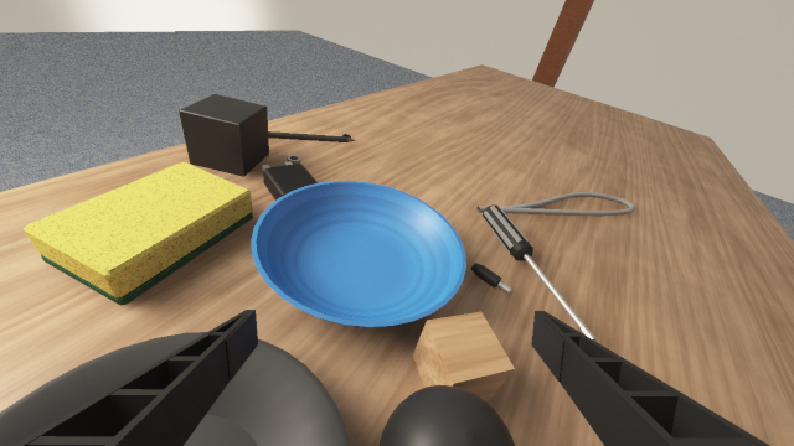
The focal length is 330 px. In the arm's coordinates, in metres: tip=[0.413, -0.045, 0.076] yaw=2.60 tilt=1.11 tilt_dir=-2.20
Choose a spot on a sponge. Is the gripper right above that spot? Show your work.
Sponge: at (142, 229)
Spot straight below the gripper: (369, 407)
Gap right in the picture ≈ -0.150 m
Gap up in the picture ≈ 0.078 m
Picture right, in the arm's axes = (cos(yaw), sin(yaw)) = (cos(2.60), sin(2.60)) = (-0.857, 0.516)
Picture up, in the arm's axes = (-sin(yaw), cos(yaw)) = (-0.516, -0.857)
Move = gap right · picture right + gap up · picture up = -0.150 · (-0.857, 0.516) + 0.078 · (-0.516, -0.857) = (0.088, -0.144) m
Goal = tip + move = (0.413, -0.045) + (0.088, -0.144) = (0.501, -0.189) m
Length of the move = √(0.088² + (-0.144)²) = 0.169 m
Lined up (within 0.02 m)? 0.169 ≥ 0.02, so no
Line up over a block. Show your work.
Block: at (462, 354)
Spot straight below the gripper: (369, 407)
Gap right in the picture ≈ 0.041 m
Gap up in the picture ≈ 0.013 m
Picture right, in the arm's axes = (cos(yaw), sin(yaw)) = (cos(2.60), sin(2.60)) = (-0.857, 0.516)
Picture up, in the arm's axes = (-sin(yaw), cos(yaw)) = (-0.516, -0.857)
Move = gap right · picture right + gap up · picture up = 0.041 · (-0.857, 0.516) + 0.013 · (-0.516, -0.857) = (-0.042, 0.010) m
Goal = tip + move = (0.413, -0.045) + (-0.042, 0.010) = (0.371, -0.035) m
Length of the move = √((-0.042)² + 0.010²) = 0.043 m
Lined up already (within 0.02 m)? 0.043 ≥ 0.02, so no
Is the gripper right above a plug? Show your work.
Plug: at (490, 278)
Spot straight below the gripper: (369, 407)
Gap right in the picture ≈ 0.086 m
Gap up in the picture ≈ 0.099 m
Picture right, in the arm's axes = (cos(yaw), sin(yaw)) = (cos(2.60), sin(2.60)) = (-0.857, 0.516)
Picture up, in the arm's axes = (-sin(yaw), cos(yaw)) = (-0.516, -0.857)
Move = gap right · picture right + gap up · picture up = 0.086 · (-0.857, 0.516) + 0.099 · (-0.516, -0.857) = (-0.125, -0.040) m
Goal = tip + move = (0.413, -0.045) + (-0.125, -0.040) = (0.288, -0.085) m
Length of the move = √((-0.125)² + (-0.040)²) = 0.131 m
Lined up (within 0.02 m)? 0.131 ≥ 0.02, so no
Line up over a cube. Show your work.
Cube: at (226, 134)
Spot straight below the gripper: (369, 407)
Gap right in the picture ≈ -0.146 m
Gap up in the picture ≈ 0.197 m
Picture right, in the arm's axes = (cos(yaw), sin(yaw)) = (cos(2.60), sin(2.60)) = (-0.857, 0.516)
Picture up, in the arm's axes = (-sin(yaw), cos(yaw)) = (-0.516, -0.857)
Move = gap right · picture right + gap up · picture up = -0.146 · (-0.857, 0.516) + 0.197 · (-0.516, -0.857) = (0.023, -0.244) m
Goal = tip + move = (0.413, -0.045) + (0.023, -0.244) = (0.436, -0.289) m
Length of the move = √(0.023² + (-0.244)²) = 0.245 m
Lined up already (within 0.02 m)? 0.245 ≥ 0.02, so no
